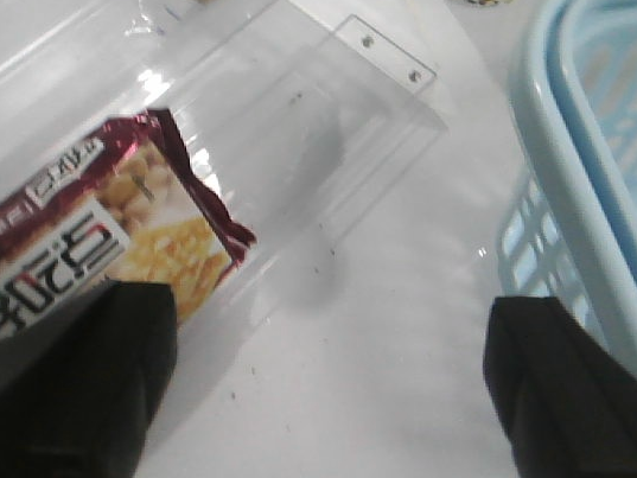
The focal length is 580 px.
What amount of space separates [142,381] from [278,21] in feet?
1.317

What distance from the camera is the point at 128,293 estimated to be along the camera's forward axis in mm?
105

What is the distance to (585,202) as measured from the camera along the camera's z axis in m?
0.185

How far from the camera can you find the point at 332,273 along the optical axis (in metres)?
0.370

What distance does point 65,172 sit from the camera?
26.0 centimetres

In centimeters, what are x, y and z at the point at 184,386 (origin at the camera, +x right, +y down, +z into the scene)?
(-7.7, 8.4, 34.6)

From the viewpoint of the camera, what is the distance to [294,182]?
39.4 cm

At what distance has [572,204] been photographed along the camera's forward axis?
0.189 metres

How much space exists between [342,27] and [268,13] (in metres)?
0.060

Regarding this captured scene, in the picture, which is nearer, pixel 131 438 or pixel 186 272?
pixel 131 438

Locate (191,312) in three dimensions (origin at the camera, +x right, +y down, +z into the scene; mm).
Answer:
(-73, 42, 343)

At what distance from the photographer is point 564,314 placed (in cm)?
10.1

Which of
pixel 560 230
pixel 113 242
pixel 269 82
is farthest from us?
pixel 269 82

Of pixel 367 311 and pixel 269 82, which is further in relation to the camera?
pixel 269 82

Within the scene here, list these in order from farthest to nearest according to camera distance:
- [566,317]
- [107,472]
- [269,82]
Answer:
[269,82] → [566,317] → [107,472]

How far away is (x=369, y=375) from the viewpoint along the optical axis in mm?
347

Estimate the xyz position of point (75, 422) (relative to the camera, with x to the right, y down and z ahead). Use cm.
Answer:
(-3.0, 2.3, 7.7)

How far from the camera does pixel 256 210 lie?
0.386 m

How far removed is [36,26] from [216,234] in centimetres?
25.4

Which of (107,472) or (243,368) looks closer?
(107,472)

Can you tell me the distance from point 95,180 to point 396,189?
0.202m

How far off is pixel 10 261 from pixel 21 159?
186 mm
